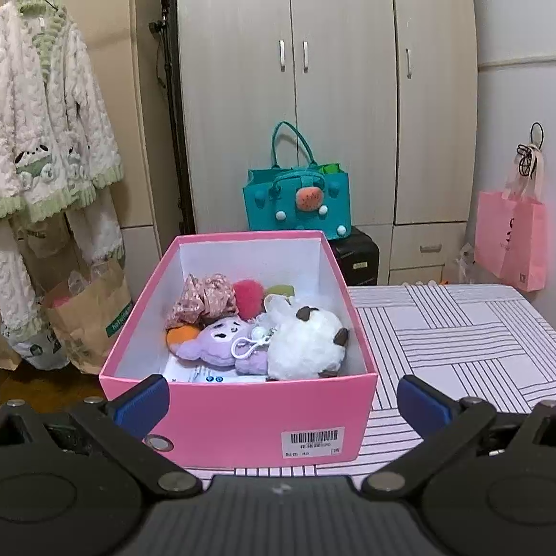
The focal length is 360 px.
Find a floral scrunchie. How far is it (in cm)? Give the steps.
Pixel: (207, 299)
Endpoints: (174, 302), (234, 295)
Apparent span = √((234 − 174)² + (302 − 295)²) = 60 px
Real span ≈ 7.2 cm
Distance from the camera = focal length × real span ÷ apparent span = 360 × 7.2 ÷ 60 = 43.2 cm
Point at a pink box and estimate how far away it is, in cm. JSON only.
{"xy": [238, 421], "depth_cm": 25.2}
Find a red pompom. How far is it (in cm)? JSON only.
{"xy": [250, 294], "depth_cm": 47.8}
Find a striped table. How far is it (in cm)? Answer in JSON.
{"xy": [457, 335], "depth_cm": 44.8}
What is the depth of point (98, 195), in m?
1.09
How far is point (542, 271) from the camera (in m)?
0.84
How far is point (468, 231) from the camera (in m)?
1.29
